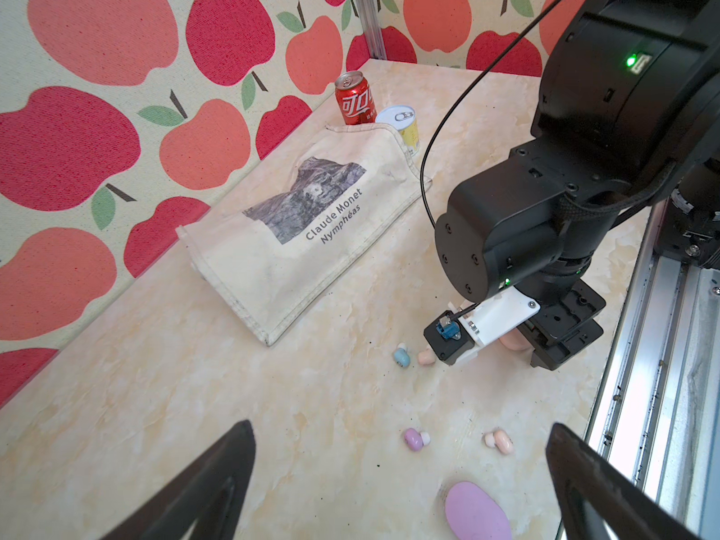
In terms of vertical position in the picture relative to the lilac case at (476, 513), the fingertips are further up.
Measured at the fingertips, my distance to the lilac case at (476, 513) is 10 inches.
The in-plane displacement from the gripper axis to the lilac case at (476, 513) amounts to 3 inches right and 9 inches down.
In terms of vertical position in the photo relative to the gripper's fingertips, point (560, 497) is further down.
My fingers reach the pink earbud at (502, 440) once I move 4 inches right, 8 inches down and 5 inches forward.
